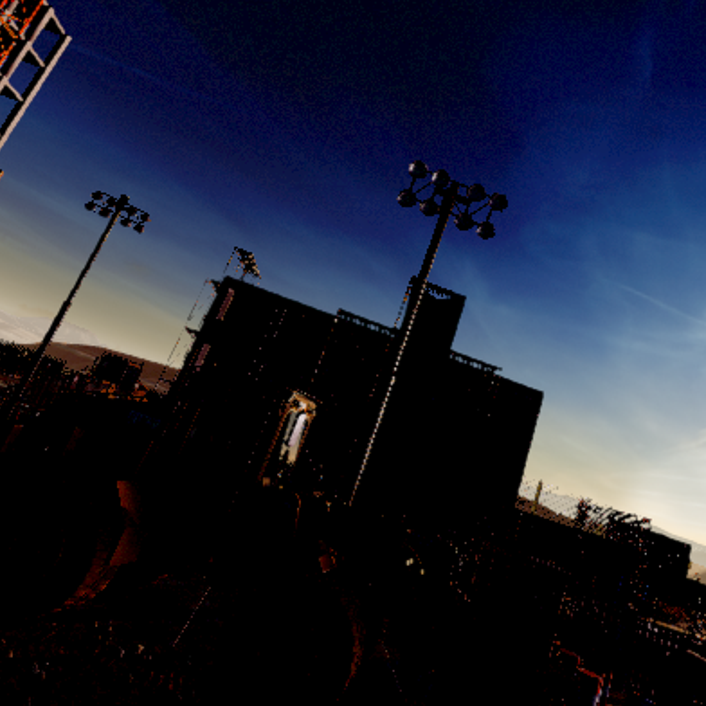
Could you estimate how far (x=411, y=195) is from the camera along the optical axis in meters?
15.2

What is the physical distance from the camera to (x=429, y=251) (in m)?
15.3

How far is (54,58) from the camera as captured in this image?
57.9 meters

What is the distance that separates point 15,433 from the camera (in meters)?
11.2

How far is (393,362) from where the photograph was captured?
14.9 meters

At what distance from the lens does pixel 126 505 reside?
9916mm

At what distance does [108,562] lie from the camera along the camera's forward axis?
9595 millimetres

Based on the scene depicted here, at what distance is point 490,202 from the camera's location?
14.8 m
